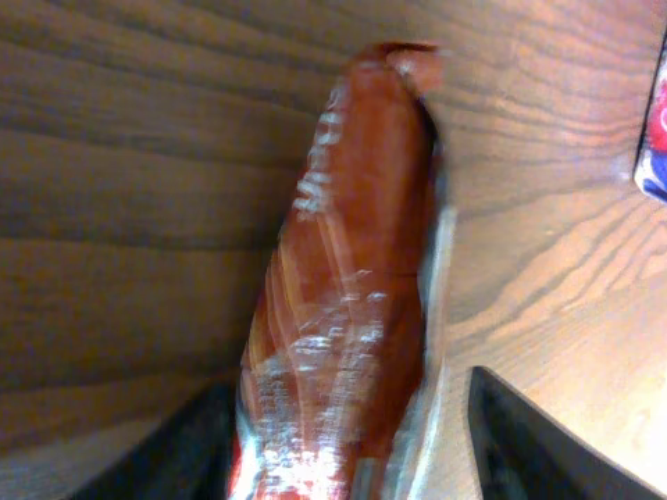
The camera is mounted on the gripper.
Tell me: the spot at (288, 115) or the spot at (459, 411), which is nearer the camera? The spot at (288, 115)
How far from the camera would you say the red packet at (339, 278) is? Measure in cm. Roughly 8.4 cm
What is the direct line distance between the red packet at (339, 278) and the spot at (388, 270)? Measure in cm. Roughly 0.9 cm
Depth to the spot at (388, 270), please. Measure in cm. Roughly 8.6 cm
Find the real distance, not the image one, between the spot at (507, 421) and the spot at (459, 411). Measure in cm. Roughly 11.0 cm
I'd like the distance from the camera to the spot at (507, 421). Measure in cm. Roughly 7.4 cm
